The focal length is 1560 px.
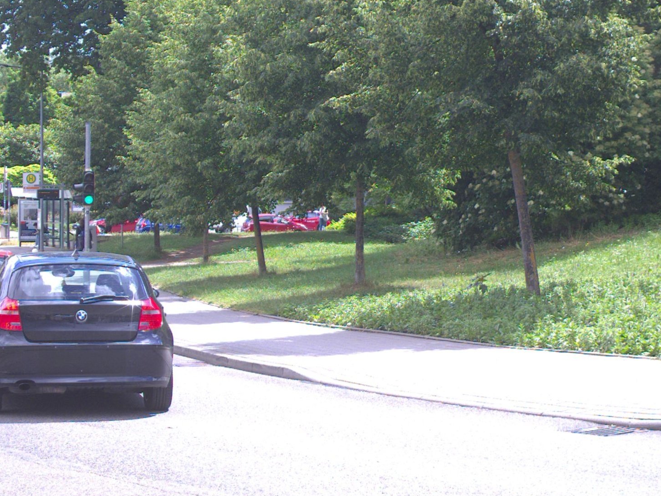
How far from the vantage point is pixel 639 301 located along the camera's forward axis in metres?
21.1

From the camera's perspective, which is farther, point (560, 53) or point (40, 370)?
point (560, 53)

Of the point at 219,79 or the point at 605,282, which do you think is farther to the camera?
the point at 219,79

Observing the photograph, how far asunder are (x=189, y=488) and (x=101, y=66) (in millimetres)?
58665

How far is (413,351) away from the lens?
20.4 m

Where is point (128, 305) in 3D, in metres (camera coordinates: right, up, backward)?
(-1.67, -0.47, -12.93)

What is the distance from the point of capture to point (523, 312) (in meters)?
22.0

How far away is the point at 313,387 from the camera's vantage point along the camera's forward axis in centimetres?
1685

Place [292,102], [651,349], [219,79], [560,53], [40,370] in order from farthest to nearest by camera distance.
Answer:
[219,79] → [292,102] → [560,53] → [651,349] → [40,370]

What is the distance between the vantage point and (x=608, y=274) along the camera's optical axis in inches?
1117

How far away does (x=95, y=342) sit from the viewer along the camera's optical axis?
12820 mm

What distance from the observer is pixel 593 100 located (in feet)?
74.7

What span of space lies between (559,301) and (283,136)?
11157mm

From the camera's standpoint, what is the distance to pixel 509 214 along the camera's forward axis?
37.7 meters

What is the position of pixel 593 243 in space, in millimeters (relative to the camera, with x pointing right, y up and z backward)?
(5894, 92, -35144)

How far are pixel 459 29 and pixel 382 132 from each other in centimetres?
763

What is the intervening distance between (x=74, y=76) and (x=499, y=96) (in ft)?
159

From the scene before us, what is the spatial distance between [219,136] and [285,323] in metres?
12.6

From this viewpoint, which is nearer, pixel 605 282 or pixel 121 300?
pixel 121 300

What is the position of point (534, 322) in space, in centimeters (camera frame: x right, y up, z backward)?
(279, -101, -2142)

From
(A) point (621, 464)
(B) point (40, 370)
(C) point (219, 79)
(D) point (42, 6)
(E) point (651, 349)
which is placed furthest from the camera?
(D) point (42, 6)

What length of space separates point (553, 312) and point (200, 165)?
59.2 ft

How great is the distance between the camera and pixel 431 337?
22424 millimetres
